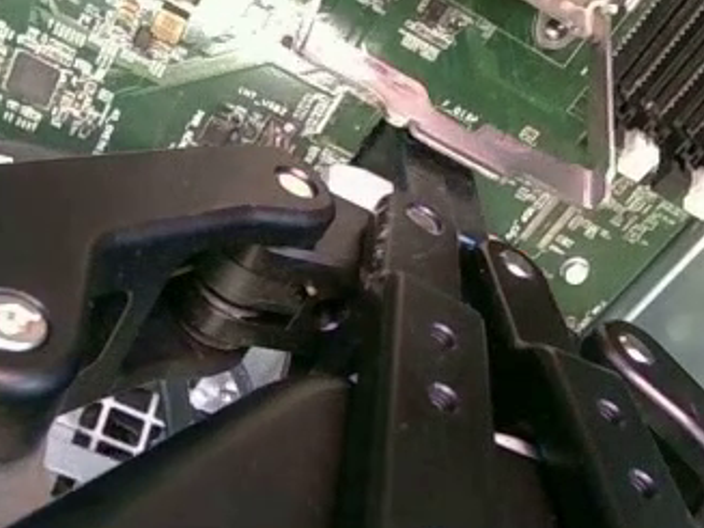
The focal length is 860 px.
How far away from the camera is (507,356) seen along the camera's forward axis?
0.110 m

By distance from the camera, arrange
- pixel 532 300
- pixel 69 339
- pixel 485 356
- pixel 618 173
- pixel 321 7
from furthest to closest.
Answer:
pixel 618 173
pixel 321 7
pixel 532 300
pixel 485 356
pixel 69 339

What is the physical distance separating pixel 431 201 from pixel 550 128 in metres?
0.081

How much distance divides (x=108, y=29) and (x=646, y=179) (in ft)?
0.449

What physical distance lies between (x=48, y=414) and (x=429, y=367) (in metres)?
0.036

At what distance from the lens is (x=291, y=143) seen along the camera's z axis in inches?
8.33

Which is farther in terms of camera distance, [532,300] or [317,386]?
[532,300]

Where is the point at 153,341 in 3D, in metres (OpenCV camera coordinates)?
(-0.024, 0.009, 0.105)

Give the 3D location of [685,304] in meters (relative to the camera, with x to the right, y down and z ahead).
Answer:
(0.088, 0.011, 0.226)

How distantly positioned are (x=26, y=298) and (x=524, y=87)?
0.152 meters

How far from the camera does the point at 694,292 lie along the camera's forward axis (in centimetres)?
22.4

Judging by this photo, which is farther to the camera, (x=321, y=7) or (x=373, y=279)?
(x=321, y=7)

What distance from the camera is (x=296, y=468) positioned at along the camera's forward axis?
0.248 ft

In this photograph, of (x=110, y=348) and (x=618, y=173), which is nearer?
(x=110, y=348)

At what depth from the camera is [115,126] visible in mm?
210

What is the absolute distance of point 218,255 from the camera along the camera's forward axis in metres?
0.108

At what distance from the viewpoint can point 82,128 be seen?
21.1 centimetres

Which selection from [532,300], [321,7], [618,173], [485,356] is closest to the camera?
[485,356]

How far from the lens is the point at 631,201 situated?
219 millimetres

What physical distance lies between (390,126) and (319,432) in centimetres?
8.8

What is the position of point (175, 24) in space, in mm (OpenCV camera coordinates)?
(-40, -55, 192)

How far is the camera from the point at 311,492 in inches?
2.91

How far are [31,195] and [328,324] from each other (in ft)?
0.148
